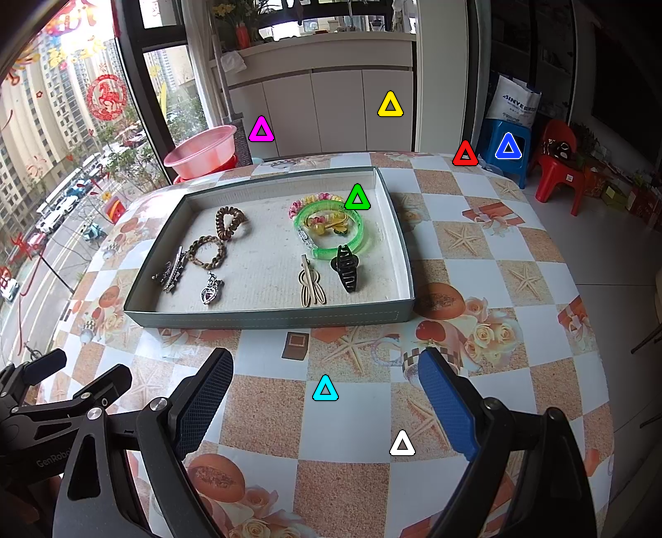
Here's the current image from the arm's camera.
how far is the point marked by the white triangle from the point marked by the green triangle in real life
29.1 centimeters.
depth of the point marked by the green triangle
32.7 centimeters.
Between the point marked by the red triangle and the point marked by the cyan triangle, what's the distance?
158.6 centimeters.
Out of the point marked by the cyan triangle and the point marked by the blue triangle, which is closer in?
The point marked by the cyan triangle.
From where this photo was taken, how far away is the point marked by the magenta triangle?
137.0 centimeters.
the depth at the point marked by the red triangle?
121.4 centimeters.
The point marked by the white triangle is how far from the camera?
15.3 centimeters.
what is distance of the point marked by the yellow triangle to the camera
117.1 centimeters.
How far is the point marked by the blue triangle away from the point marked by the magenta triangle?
160.5 centimeters.
